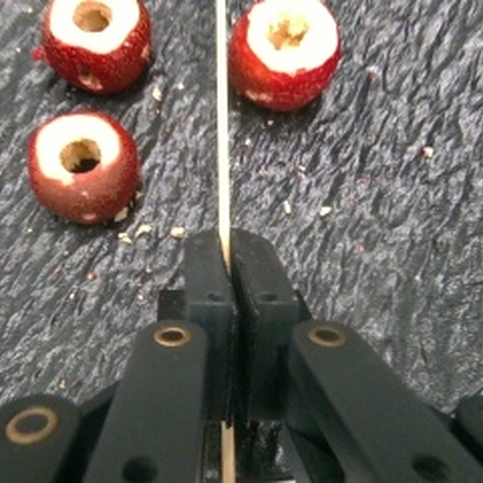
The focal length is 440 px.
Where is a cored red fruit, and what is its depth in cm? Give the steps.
Location: (284, 43)
Edges: (228, 55), (339, 55)
Span in pixels = 339 - 228 = 111 px
Physical span ≈ 3.0 cm
Distance = focal length × physical span / span in pixels = 440 × 3.0 / 111 = 11.9 cm
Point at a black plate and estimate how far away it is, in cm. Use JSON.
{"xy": [435, 260], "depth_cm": 11.4}
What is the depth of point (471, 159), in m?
0.120
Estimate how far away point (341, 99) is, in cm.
13.2
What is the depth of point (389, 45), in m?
0.133
